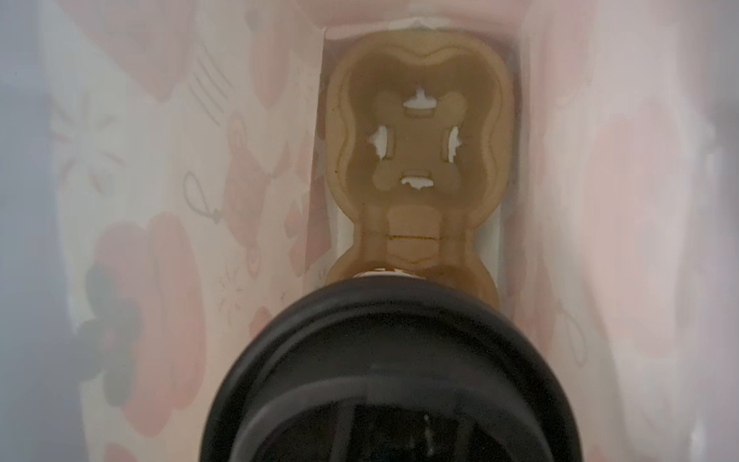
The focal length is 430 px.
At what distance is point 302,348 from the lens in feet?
0.288

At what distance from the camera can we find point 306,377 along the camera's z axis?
0.255 feet

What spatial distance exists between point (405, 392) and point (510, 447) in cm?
2.1

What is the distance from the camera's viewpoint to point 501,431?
0.073m

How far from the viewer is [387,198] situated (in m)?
0.258

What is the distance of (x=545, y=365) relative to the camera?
0.289 feet

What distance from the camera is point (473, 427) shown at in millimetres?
75

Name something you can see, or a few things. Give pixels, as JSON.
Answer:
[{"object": "red-and-white paper gift bag", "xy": [147, 167]}, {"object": "brown pulp cup carrier", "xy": [420, 154]}]

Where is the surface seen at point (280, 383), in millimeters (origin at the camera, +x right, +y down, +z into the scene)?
(-16, 27, 80)

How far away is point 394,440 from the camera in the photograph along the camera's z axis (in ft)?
0.256

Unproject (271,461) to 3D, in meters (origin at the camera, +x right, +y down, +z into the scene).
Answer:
(-0.018, 0.041, 0.080)

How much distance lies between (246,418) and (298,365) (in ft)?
0.044

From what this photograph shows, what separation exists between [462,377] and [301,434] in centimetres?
3.2

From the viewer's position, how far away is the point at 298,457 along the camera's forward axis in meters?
0.079
